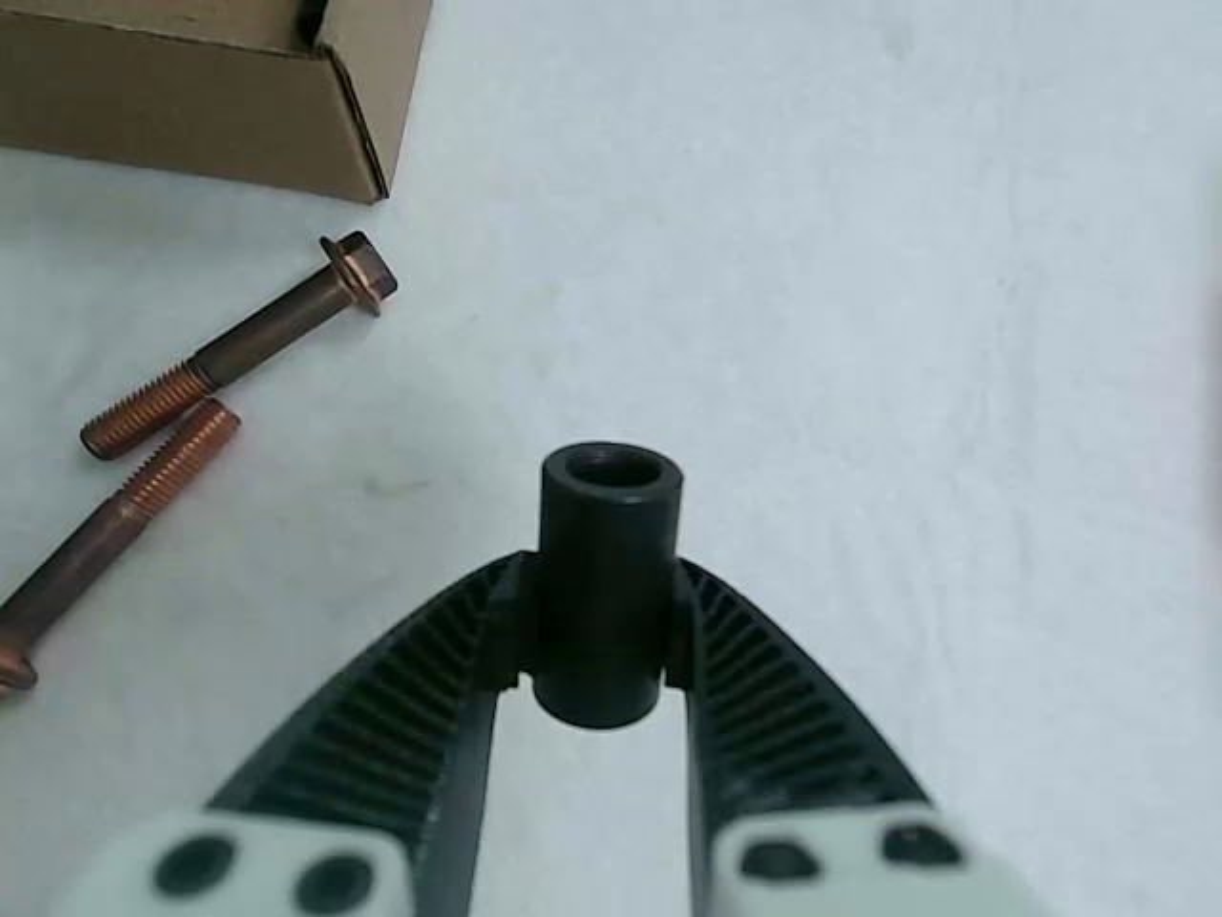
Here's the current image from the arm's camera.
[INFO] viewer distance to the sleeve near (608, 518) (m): 0.116
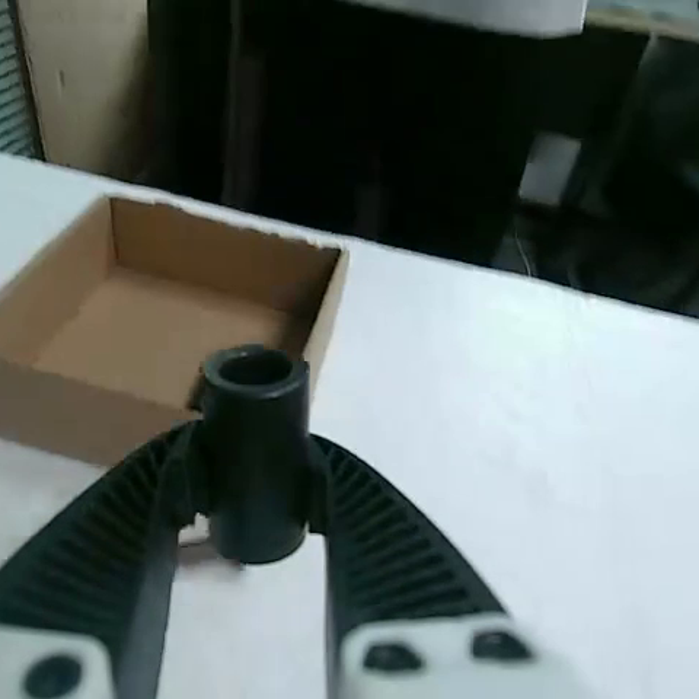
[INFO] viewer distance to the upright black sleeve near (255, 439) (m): 0.121
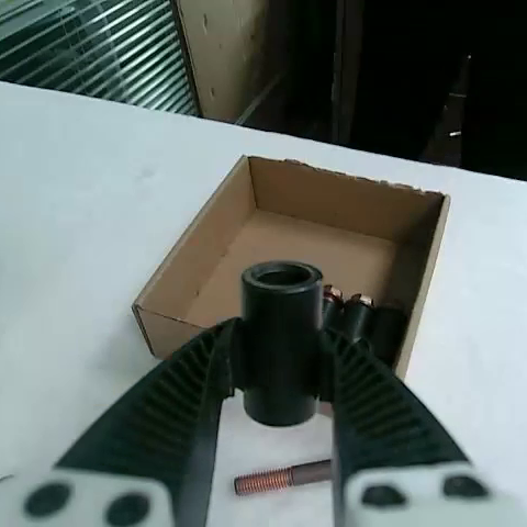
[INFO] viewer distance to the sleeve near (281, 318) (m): 0.123
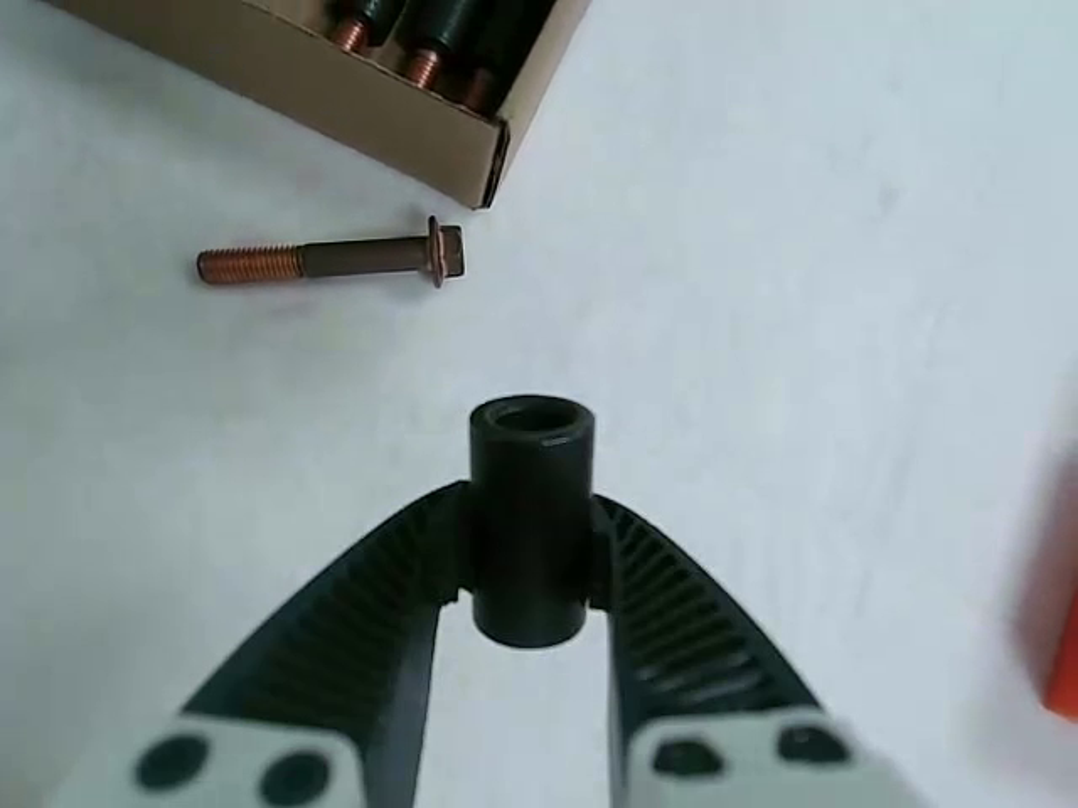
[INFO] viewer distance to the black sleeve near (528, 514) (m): 0.123
